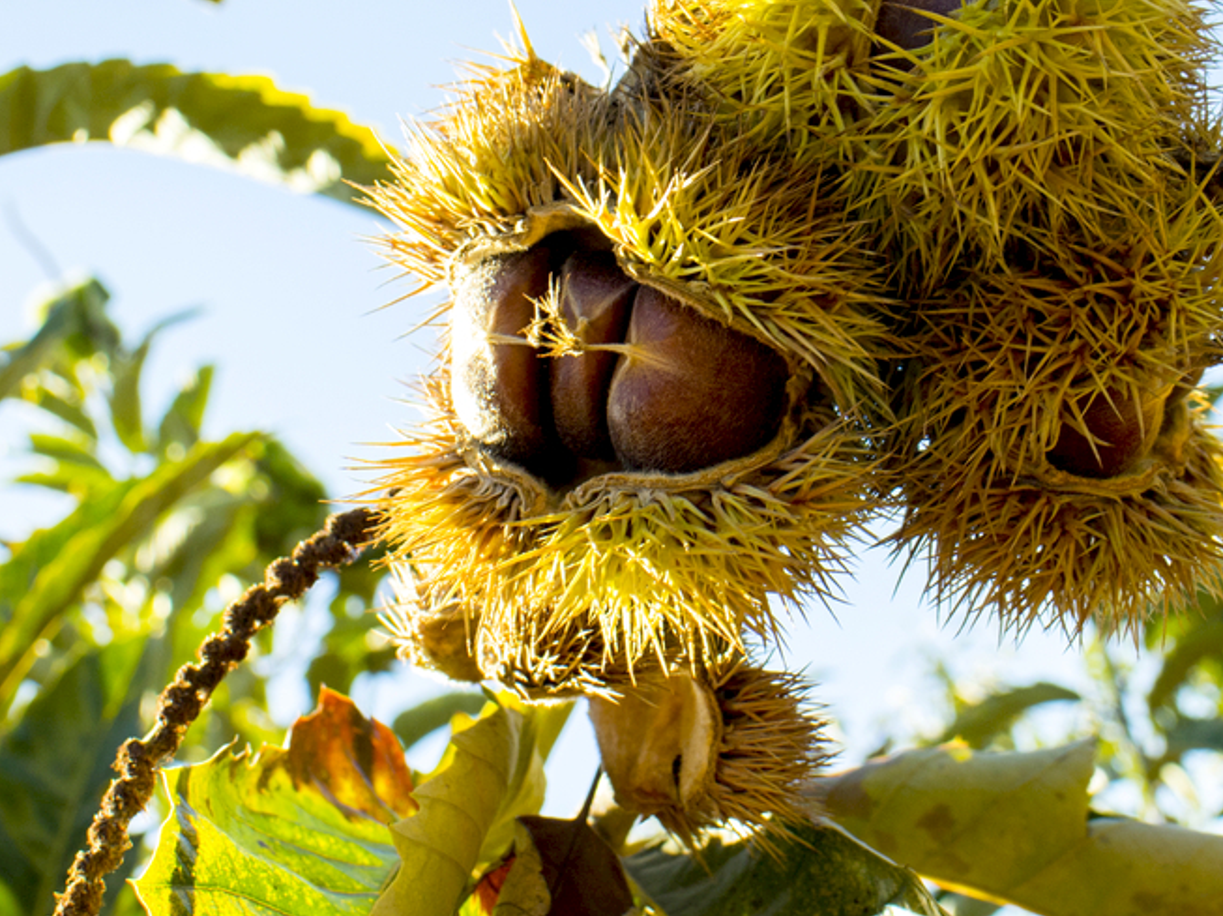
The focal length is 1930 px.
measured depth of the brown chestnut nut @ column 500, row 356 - 25.3 cm
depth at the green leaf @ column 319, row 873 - 28.3 cm
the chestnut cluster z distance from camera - 25.6 cm
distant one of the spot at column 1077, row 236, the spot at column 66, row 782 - the spot at column 66, row 782
